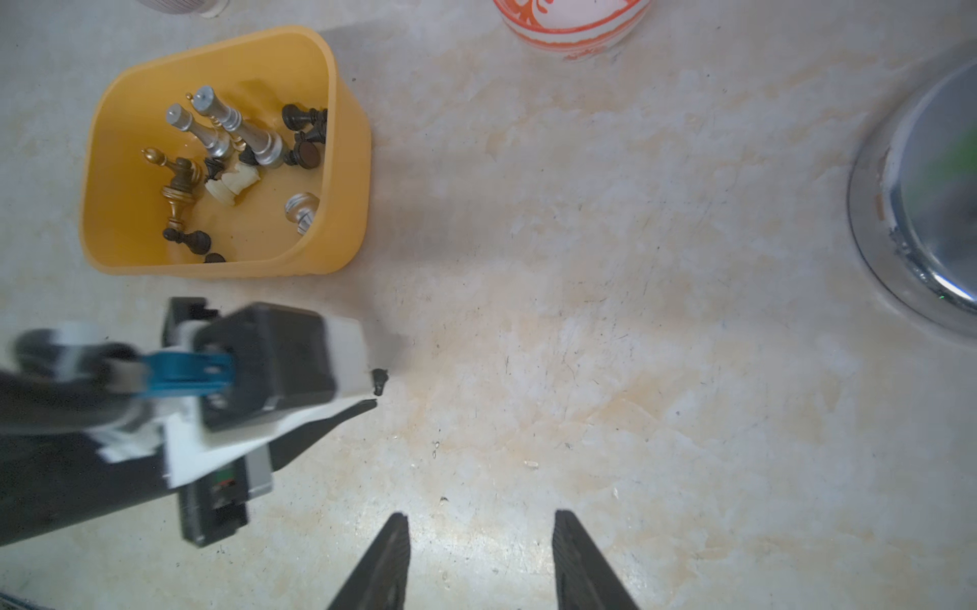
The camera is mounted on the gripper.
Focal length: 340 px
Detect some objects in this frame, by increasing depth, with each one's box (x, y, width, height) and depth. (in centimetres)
- silver chess piece: [284, 192, 36, 43]; 27.3 cm
- yellow plastic container: [79, 26, 292, 252]; 27.9 cm
- black chess piece: [283, 132, 38, 37]; 28.9 cm
- black chess piece: [282, 104, 45, 28]; 29.7 cm
- silver chess piece: [192, 85, 92, 83]; 29.8 cm
- white chess piece: [205, 162, 55, 45]; 30.9 cm
- silver chess piece: [166, 103, 67, 57]; 31.8 cm
- black chess piece: [163, 227, 48, 28]; 32.1 cm
- black chess piece: [169, 157, 27, 36]; 32.2 cm

